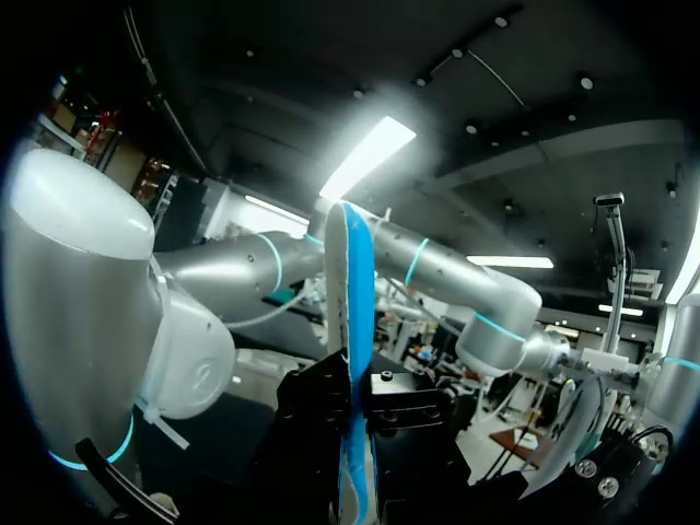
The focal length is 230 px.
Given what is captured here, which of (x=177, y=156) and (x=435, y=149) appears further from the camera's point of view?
(x=177, y=156)

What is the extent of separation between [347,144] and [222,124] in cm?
213.8

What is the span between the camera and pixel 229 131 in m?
2.866

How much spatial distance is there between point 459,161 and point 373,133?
990mm

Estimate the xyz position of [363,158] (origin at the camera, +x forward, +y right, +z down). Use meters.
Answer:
(2.181, 0.072, -1.134)

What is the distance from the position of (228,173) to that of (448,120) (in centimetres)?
446.4

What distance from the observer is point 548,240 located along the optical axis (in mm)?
2587

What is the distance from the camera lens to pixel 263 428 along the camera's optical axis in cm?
49.2

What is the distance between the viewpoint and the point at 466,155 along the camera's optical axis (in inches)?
78.87

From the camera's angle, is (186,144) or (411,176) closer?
(411,176)

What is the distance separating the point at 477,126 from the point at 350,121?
1.373 meters

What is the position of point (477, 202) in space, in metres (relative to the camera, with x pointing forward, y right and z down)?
(2.685, 1.601, -0.874)

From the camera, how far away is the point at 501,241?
324.9cm

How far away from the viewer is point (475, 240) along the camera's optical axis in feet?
11.623

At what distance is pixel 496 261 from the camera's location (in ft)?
11.942

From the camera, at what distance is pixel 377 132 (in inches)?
70.07

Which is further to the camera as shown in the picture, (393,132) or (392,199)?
(392,199)

